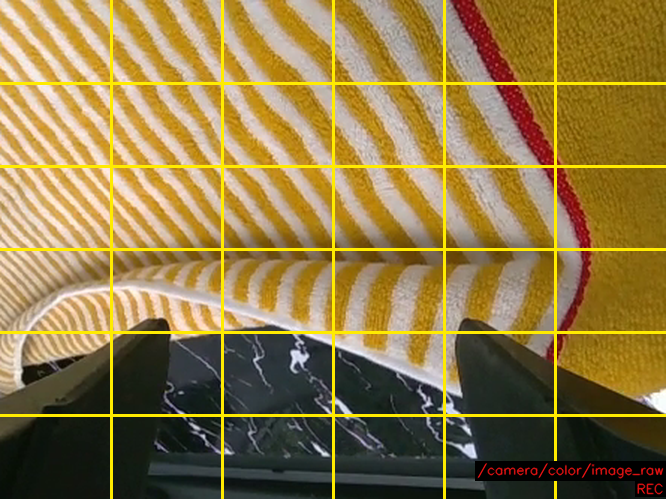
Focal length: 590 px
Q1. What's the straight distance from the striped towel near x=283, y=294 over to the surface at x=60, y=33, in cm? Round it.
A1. Approx. 14 centimetres.

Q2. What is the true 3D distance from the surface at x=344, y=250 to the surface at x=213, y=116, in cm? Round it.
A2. Approx. 7 centimetres.

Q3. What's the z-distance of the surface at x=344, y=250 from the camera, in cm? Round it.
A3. Approx. 23 centimetres.

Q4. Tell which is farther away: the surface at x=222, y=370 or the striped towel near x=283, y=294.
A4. The surface at x=222, y=370.

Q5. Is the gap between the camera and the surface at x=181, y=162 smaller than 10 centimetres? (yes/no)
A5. No.

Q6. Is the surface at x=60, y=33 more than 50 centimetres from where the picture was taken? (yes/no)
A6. No.

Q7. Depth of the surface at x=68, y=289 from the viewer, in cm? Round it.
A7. Approx. 33 centimetres.

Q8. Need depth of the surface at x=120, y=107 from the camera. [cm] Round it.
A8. Approx. 24 centimetres.

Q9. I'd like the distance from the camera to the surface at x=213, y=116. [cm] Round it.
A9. Approx. 22 centimetres.

